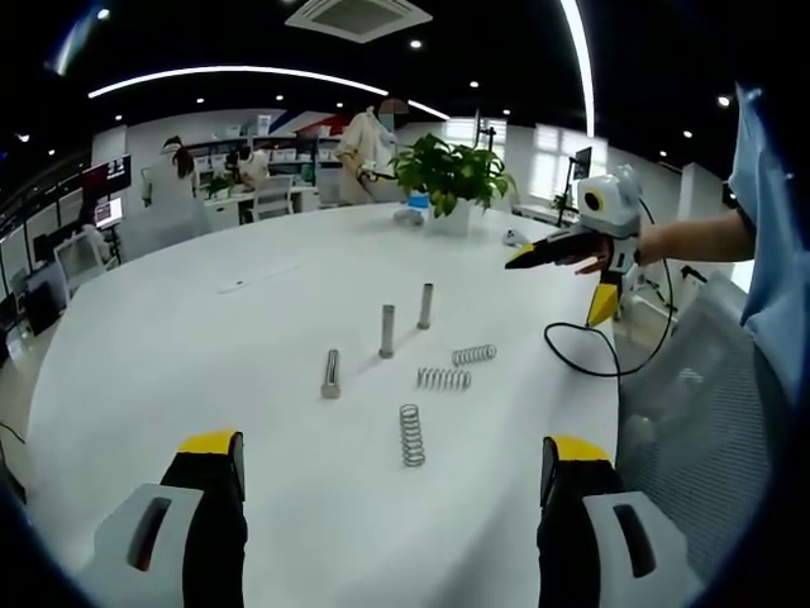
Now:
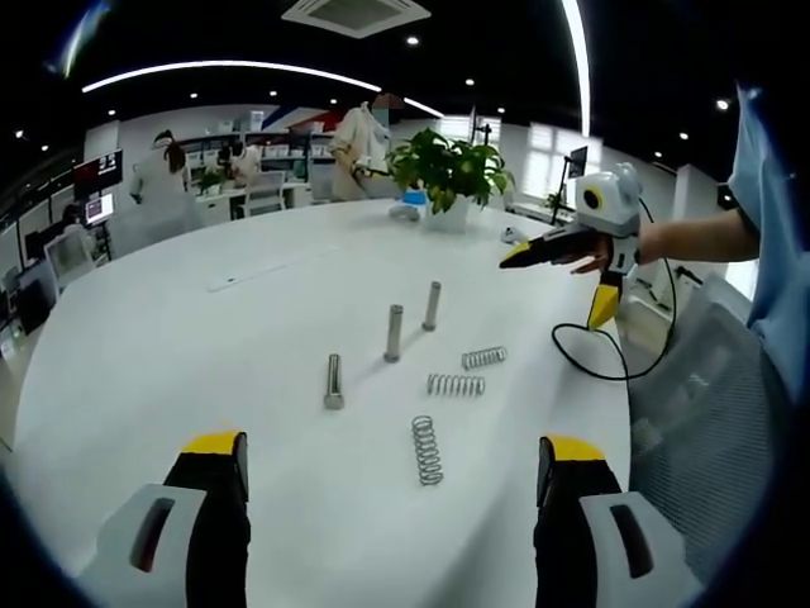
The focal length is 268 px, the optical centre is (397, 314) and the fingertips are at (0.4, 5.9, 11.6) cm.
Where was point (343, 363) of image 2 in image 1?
[341, 358]
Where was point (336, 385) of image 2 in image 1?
[333, 378]
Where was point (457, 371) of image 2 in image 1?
[446, 366]
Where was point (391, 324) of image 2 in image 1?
[384, 323]
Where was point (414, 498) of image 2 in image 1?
[402, 482]
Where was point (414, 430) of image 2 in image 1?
[401, 417]
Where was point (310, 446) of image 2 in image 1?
[307, 431]
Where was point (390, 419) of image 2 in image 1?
[382, 410]
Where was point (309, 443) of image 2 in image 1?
[306, 429]
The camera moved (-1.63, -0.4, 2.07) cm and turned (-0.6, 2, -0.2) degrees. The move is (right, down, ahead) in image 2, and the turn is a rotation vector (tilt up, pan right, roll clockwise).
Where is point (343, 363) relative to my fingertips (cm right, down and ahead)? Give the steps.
In image 1: (341, 358)
Lens distortion: small
Corrected for the turn = (341, 358) rotated by (0.6, -2, 0.2) degrees = (331, 355)
Shift in x = 331 - 343 = -12 px
Pixels from centre = 331 - 397 = -66 px
Depth = (focal length * move right - pixels from centre * move ahead) / shift = (268 * (-1.63) - (-66) * 2.07) / (-12) = (-436.84 - (-136.62)) / (-12) = -300.22 / (-12) = 25.0 cm
Right of the camera: about -5.2 cm
Down from the camera: about 4.6 cm
Offset = (right, down, depth) - fingertips = (-5.2, 4.6, 25.0) - (0.4, 5.9, 11.6) = (-5.6, -1.3, 13.4) cm
Between the fingers? no
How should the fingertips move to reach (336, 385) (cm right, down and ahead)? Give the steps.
In image 1: (333, 378)
Lens distortion: small
Corrected for the turn = (333, 378) rotated by (0.6, -2, 0.2) degrees = (323, 375)
Shift in x = 323 - 336 = -13 px
Pixels from centre = 323 - 397 = -74 px
Depth = (focal length * move right - pixels from centre * move ahead) / shift = (268 * (-1.63) - (-74) * 2.07) / (-13) = (-436.84 - (-153.18)) / (-13) = -283.66 / (-13) = 21.8 cm
Right of the camera: about -5.3 cm
Down from the camera: about 6.1 cm
Offset = (right, down, depth) - fingertips = (-5.3, 6.1, 21.8) - (0.4, 5.9, 11.6) = (-5.7, 0.2, 10.2) cm
Between the fingers? no
